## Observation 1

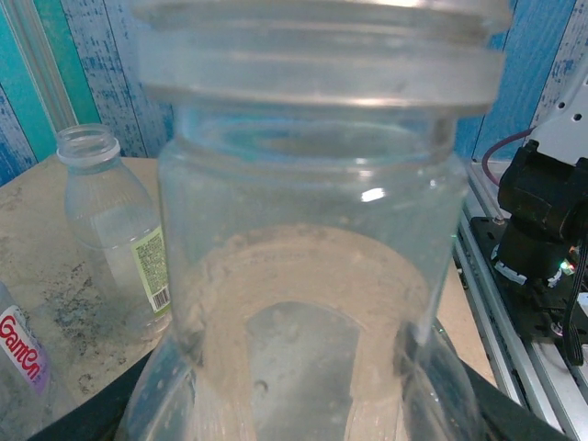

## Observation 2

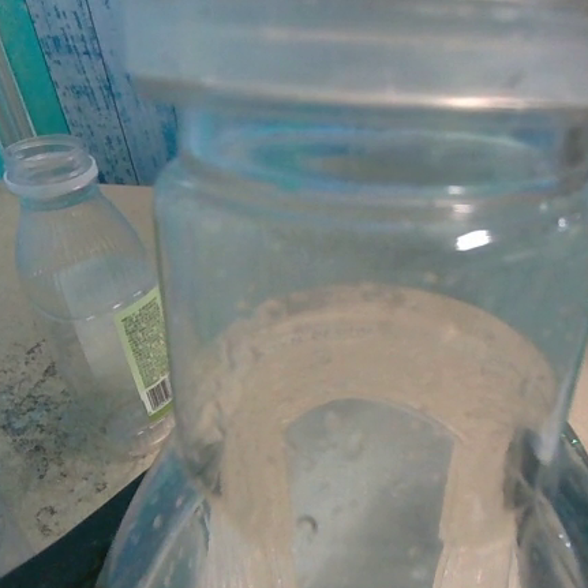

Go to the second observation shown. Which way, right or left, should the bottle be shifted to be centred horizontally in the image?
right
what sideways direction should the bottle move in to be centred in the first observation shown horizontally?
right
